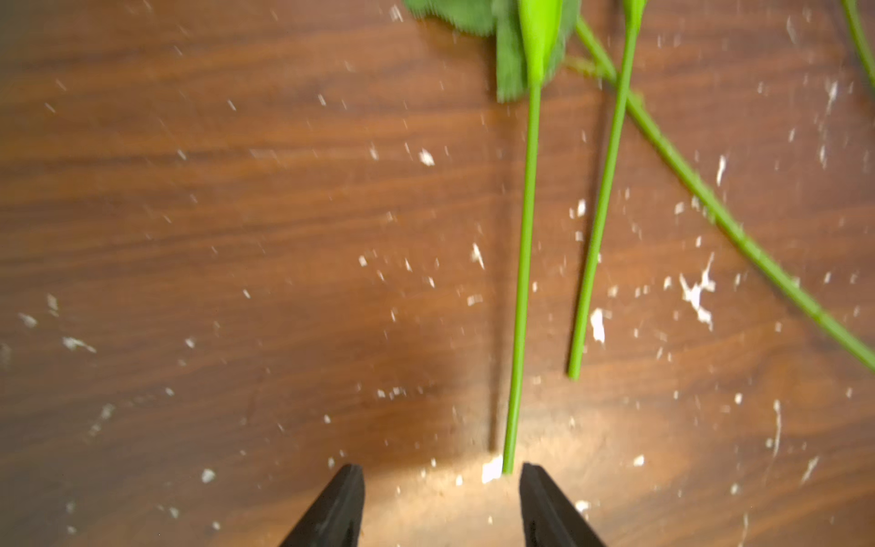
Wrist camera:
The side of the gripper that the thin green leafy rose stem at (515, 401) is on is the right.
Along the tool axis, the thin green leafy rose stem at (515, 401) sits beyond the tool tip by 4 cm.
